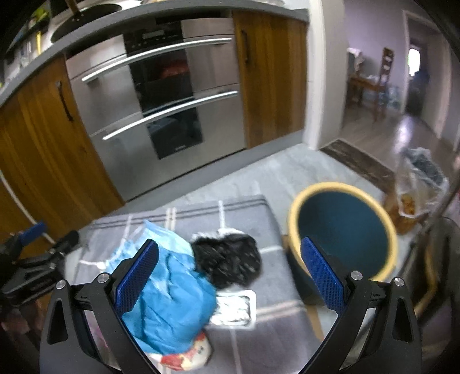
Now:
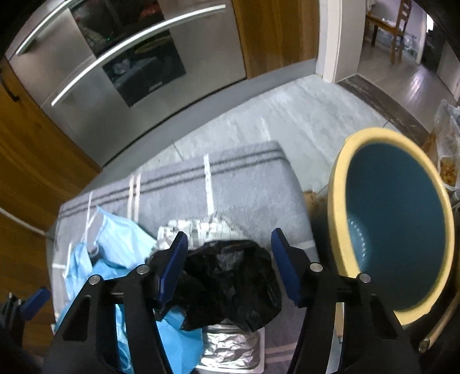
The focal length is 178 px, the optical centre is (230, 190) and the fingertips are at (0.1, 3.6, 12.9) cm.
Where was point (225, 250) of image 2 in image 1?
[233, 238]
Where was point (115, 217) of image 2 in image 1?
[160, 228]
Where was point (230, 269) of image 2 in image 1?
[235, 250]
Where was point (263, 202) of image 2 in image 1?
[253, 226]
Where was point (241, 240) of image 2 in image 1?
[242, 234]
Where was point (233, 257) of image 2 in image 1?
[237, 245]
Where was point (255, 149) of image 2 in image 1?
[249, 198]
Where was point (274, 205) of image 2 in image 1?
[258, 227]
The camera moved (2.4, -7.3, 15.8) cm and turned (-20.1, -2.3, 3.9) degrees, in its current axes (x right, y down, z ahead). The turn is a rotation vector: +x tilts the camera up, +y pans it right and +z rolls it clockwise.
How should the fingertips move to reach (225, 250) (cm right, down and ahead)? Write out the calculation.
In image 1: (233, 238)
Lens distortion: small
Without the rotation = (233, 238) rotated by (20.1, 2.3, -3.9) degrees = (241, 174)
Disparity in y = 174 - 250 = -76 px
Pixels from centre = 174 - 190 = -16 px
Depth = (focal length * move down - pixels from centre * move ahead) / disparity = (178 * (-7.3) - (-16) * 15.8) / (-76) = (-1299.4 - (-252.8)) / (-76) = -1046.6 / (-76) = 13.8 cm
Right of the camera ~ -0.4 cm
Down from the camera ~ 4.9 cm
From the fingertips = (right, down, depth) - fingertips = (-0.4, 4.9, 13.8) - (0.1, 3.6, 12.9) = (-0.5, 1.3, 0.9) cm
Would the fingertips close on that exact spot? maybe
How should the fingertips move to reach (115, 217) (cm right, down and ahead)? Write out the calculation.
In image 1: (160, 228)
Lens distortion: too large to triangulate
Estimated depth ~ 21.4 cm
Right of the camera ~ -16.5 cm
Down from the camera ~ 3.9 cm
From the fingertips = (right, down, depth) - fingertips = (-16.5, 3.9, 21.4) - (0.1, 3.6, 12.9) = (-16.6, 0.3, 8.5) cm
Would the fingertips close on that exact spot? no
